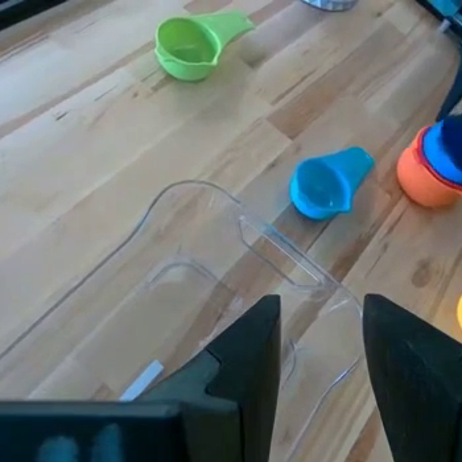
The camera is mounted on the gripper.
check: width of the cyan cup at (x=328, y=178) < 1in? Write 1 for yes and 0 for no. 0
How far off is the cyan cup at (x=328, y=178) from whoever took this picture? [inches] 17.3in.
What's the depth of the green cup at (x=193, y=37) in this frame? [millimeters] 461mm.
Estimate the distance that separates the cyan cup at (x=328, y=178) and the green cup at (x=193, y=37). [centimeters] 21.4cm.
